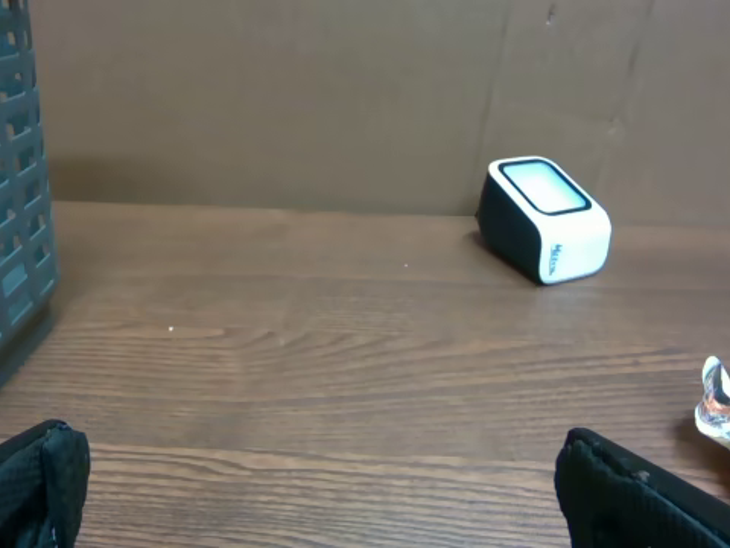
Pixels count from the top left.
(1) What about the scanner at (545,221), within 32 centimetres of the jaw tips?
Solution: No
